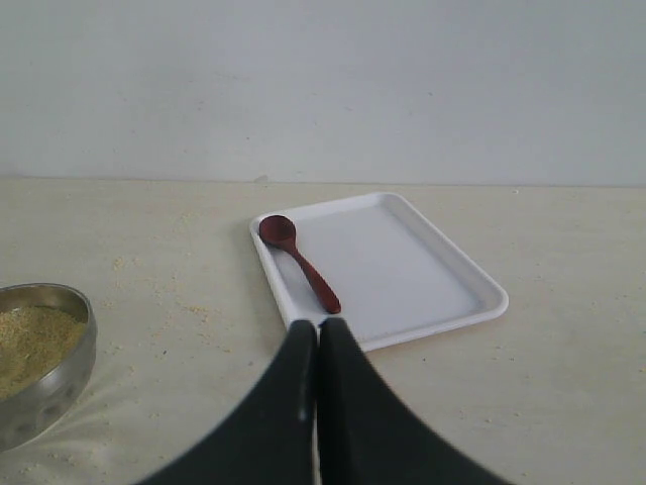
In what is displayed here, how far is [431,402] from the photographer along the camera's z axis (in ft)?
1.179

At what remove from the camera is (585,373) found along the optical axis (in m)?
0.376

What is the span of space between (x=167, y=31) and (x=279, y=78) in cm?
15.0

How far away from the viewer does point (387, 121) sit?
648mm

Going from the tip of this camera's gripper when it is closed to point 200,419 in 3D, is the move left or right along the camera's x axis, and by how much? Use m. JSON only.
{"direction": "left", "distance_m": 0.086}

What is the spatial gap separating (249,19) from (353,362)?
1.931 feet

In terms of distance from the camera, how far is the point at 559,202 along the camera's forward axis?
61.7 cm

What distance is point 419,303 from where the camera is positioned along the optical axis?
458 millimetres

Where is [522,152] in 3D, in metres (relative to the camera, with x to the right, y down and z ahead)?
(0.258, -0.089, 0.641)

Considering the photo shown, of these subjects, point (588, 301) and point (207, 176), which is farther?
point (207, 176)

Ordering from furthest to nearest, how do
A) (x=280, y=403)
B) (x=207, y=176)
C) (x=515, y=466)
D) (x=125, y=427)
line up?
(x=207, y=176), (x=125, y=427), (x=515, y=466), (x=280, y=403)

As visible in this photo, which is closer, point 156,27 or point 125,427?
point 125,427

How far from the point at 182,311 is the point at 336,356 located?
0.398 metres

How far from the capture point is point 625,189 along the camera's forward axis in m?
0.638

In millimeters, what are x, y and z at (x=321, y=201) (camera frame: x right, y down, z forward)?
(1, -26, 656)

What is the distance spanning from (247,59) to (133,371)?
0.403 meters

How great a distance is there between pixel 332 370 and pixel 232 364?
332 mm

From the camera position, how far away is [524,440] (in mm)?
330

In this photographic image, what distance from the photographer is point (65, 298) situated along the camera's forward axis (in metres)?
0.398

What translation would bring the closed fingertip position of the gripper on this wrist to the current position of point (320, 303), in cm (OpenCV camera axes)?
(0.0, 4.5, 34.2)

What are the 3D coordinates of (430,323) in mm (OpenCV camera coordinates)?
(95, 89, 432)

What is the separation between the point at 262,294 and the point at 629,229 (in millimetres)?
406

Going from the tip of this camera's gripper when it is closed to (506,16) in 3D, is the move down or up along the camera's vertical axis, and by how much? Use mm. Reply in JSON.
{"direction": "up", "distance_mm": 260}

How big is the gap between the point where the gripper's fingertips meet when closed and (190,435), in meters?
0.269

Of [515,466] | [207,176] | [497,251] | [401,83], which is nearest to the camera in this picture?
[515,466]

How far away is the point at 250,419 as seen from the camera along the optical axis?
0.075 metres
